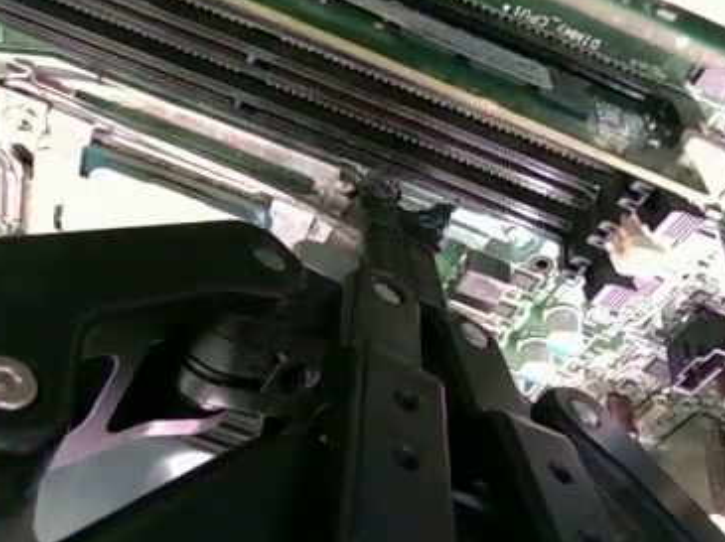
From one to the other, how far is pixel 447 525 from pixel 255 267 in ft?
0.17

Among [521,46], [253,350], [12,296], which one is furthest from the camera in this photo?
[521,46]

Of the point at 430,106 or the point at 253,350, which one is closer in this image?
the point at 253,350

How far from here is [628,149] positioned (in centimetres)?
12.0

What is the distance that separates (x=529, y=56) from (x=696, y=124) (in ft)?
0.10

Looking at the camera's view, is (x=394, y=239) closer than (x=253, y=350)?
No

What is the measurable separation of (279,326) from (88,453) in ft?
0.10

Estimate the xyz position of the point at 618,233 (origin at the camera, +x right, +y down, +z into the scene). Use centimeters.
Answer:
(4.7, -0.7, 14.8)

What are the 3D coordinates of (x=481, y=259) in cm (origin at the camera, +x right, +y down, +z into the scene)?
(2.6, -0.3, 17.5)

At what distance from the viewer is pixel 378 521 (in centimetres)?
7.0

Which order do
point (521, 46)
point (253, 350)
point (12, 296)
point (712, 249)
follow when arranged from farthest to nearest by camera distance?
1. point (712, 249)
2. point (521, 46)
3. point (253, 350)
4. point (12, 296)

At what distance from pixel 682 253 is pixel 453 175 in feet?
0.17

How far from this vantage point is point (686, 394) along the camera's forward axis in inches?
7.76

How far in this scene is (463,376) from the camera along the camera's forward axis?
11.3 centimetres

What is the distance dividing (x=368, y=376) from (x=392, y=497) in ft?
0.06

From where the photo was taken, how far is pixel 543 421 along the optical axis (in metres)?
0.12

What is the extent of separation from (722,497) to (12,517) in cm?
16.5

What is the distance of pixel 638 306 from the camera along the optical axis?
0.18 meters

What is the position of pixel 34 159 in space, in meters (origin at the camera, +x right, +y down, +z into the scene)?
(-0.071, -0.024, 0.167)

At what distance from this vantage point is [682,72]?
14.0 cm

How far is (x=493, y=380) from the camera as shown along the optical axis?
0.384 ft

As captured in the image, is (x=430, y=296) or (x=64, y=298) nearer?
(x=64, y=298)

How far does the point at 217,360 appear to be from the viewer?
0.11m
